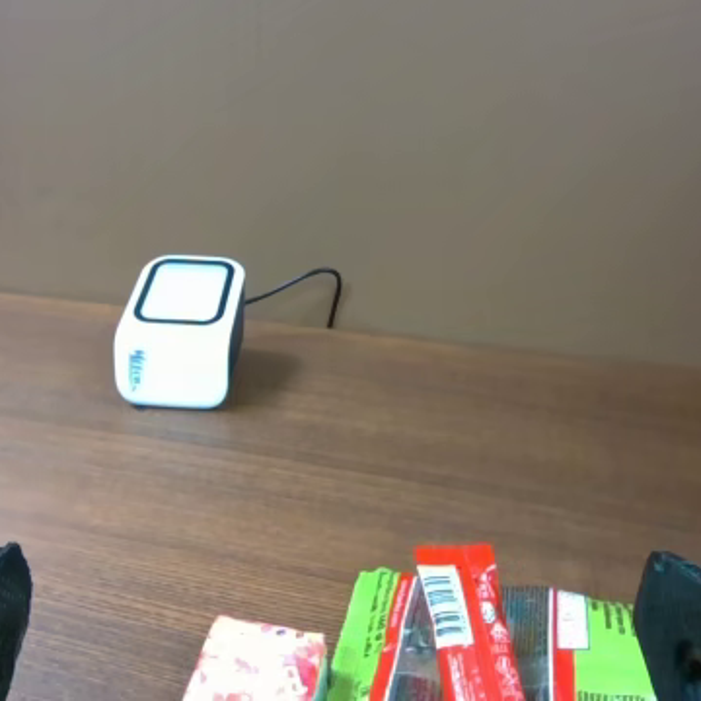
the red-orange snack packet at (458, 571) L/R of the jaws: right
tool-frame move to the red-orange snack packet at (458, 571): 5.1 cm to the right, 12.1 cm down, 12.7 cm forward
